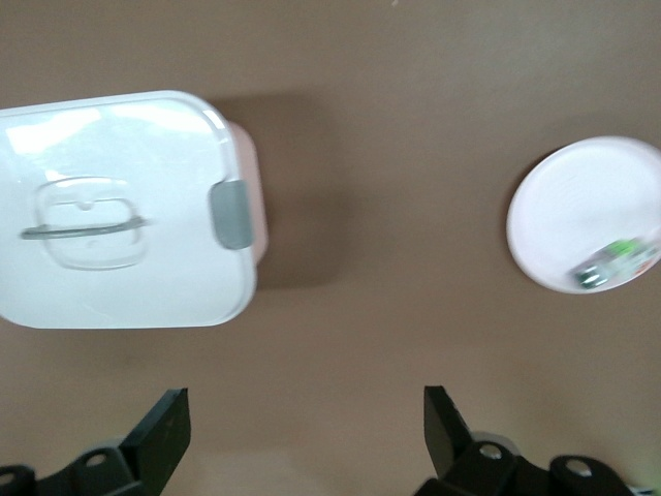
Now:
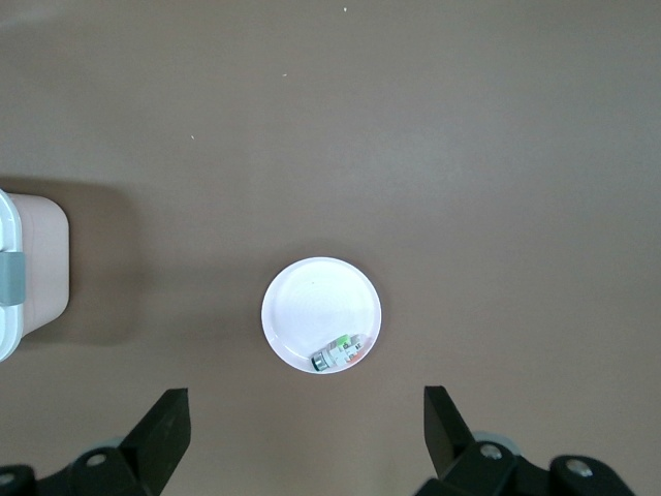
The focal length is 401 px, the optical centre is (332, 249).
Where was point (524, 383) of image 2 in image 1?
out of view
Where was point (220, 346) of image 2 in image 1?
[450, 272]
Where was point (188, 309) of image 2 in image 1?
[408, 232]
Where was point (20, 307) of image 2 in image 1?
[251, 249]
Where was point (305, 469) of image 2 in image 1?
[559, 402]
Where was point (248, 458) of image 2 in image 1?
[489, 394]
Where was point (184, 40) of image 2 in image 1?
out of view
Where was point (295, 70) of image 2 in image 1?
out of view
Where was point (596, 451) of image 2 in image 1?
out of view
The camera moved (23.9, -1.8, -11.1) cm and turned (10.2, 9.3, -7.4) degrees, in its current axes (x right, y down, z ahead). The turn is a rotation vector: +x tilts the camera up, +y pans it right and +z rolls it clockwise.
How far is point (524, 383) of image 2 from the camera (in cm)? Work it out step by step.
Same point in image 1: out of view, so can't triangulate
Estimated depth ≈ 64.1 cm
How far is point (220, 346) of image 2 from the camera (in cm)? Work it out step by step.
Same point in image 1: (450, 272)
Lens distortion: small
Without the rotation = (450, 272) rotated by (-10.2, -9.3, 7.4) degrees = (376, 354)
Shift in x = 376 − 220 = 156 px
Pixels from centre = 376 − 332 = 44 px
Depth = (focal length × move right − pixels from centre × move ahead) / shift = (401 × 23.9 − 44 × (-11.1)) / 156 = (9583.9 − (-488.4)) / 156 = 10072.3 / 156 = 64.6 cm
